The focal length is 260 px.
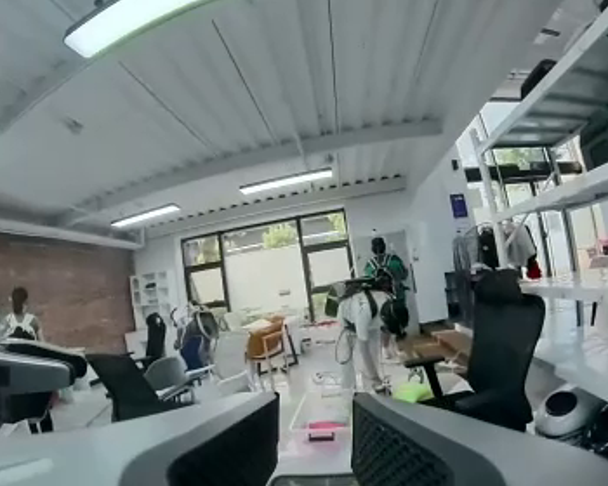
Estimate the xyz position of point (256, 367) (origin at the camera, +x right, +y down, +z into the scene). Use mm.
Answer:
(-684, 1726, 3371)

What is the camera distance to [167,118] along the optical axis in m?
2.228

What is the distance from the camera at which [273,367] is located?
366.7 cm

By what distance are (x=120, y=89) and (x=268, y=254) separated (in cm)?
353.3

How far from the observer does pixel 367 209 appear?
4696 millimetres

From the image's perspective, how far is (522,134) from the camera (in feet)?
3.852

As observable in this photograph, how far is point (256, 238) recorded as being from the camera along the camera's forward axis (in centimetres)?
495.6

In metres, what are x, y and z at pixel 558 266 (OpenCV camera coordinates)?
(5.597, 0.392, 4.286)

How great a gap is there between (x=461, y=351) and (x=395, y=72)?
2974 millimetres

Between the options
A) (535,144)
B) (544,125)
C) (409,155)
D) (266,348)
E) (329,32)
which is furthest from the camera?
(409,155)

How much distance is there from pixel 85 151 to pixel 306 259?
144.04 inches

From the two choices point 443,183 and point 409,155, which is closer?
point 409,155

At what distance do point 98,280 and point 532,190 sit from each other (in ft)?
29.885

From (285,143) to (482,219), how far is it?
4.029 m

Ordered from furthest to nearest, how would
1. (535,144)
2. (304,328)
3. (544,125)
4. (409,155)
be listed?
(304,328)
(409,155)
(535,144)
(544,125)

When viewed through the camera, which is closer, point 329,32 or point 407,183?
point 329,32

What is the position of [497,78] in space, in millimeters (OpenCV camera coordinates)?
(1563, -1397, 1666)

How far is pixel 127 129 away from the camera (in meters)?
2.201

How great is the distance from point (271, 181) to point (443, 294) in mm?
3250

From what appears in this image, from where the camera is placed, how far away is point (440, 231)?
4.427 metres

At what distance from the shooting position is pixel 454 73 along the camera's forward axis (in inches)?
79.65

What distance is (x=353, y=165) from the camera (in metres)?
3.996

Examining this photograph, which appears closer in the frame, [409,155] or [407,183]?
[409,155]
